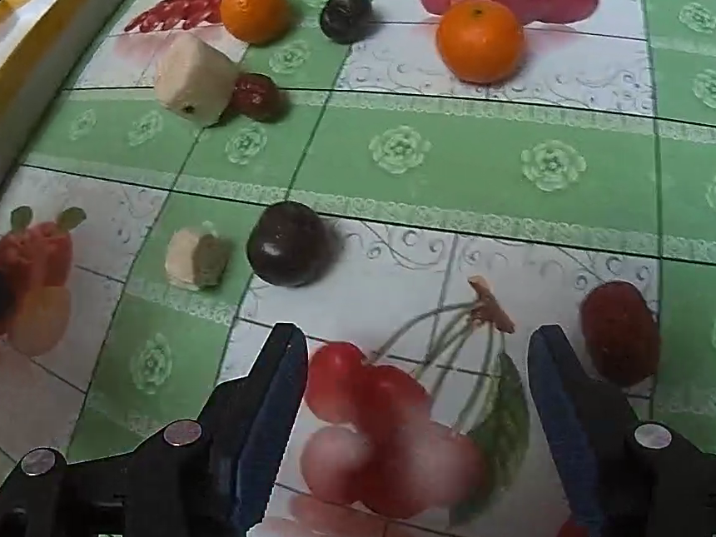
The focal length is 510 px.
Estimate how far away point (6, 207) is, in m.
0.22
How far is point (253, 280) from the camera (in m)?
0.17
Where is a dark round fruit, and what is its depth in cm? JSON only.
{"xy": [288, 250], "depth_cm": 15.5}
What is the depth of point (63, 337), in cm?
17.3
